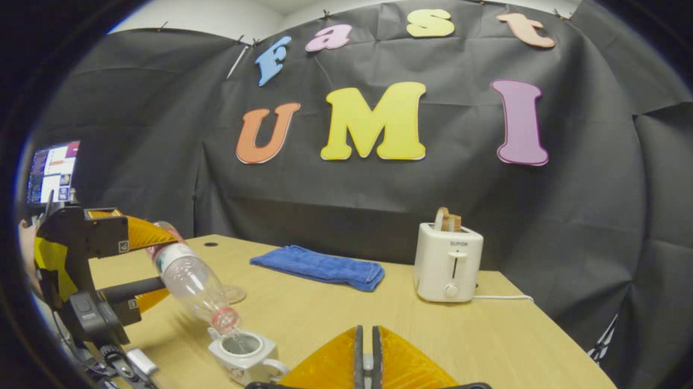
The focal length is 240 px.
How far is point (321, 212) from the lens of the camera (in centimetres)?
78.9

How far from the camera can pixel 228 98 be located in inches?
45.04

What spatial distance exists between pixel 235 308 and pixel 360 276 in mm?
303

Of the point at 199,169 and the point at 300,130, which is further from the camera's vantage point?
the point at 199,169

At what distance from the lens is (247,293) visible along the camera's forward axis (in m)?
0.428

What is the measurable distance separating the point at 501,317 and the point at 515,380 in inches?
7.83

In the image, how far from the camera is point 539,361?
0.160 meters

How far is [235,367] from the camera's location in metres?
0.143

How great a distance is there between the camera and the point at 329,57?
2.903 feet

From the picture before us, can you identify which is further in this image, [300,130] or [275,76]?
[275,76]

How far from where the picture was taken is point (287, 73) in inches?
38.97

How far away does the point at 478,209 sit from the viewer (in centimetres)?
58.7

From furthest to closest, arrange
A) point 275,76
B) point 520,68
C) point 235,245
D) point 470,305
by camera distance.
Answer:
1. point 275,76
2. point 235,245
3. point 520,68
4. point 470,305

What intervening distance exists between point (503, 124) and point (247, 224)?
101.4cm

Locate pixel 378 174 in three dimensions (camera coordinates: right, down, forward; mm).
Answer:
(97, -70, 729)

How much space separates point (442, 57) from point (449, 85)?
0.517 ft

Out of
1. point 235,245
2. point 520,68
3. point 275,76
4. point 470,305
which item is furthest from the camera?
point 275,76

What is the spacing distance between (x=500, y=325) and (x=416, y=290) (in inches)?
8.36

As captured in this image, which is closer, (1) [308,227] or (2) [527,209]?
(2) [527,209]

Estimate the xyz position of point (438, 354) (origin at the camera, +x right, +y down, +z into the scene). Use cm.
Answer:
(12.2, 24.8, 23.7)

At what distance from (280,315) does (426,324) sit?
0.841 ft

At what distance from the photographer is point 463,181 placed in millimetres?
602

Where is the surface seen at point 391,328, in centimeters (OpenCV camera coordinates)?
(6.9, 24.7, 32.4)
